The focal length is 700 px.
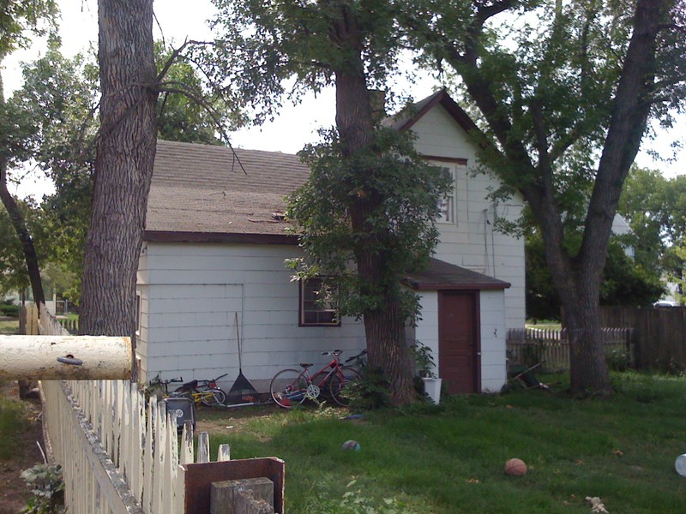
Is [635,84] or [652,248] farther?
[652,248]

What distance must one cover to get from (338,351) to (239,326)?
2.10m

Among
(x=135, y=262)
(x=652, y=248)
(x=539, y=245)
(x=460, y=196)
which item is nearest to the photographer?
(x=135, y=262)

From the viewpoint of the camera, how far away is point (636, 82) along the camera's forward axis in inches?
545

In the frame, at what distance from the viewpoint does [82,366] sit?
2.65 meters

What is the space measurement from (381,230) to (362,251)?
763 millimetres

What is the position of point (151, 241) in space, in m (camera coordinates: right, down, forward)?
(-3.61, -0.30, 13.13)

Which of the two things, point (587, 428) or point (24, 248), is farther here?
point (24, 248)

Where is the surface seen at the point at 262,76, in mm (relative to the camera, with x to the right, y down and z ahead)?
(-1552, -3493, 13508)

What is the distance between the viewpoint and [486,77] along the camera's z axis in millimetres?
14039

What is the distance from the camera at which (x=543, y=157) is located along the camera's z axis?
46.0ft

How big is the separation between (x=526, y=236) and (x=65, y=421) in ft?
42.4

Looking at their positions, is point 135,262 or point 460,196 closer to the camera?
point 135,262

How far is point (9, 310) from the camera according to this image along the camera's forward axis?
4975 cm

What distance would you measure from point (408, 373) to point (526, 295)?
43.8 ft

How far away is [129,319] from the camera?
23.0 feet

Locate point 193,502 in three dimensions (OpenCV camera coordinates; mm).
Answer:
(-489, 804, 2283)

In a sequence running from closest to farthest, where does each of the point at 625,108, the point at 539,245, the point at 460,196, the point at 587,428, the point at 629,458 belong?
the point at 629,458, the point at 587,428, the point at 625,108, the point at 460,196, the point at 539,245

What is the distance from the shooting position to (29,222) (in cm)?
2014

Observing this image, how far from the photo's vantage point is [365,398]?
12297mm

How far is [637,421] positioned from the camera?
37.8 feet

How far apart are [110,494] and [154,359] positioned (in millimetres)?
10085

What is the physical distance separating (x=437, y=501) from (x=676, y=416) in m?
7.00
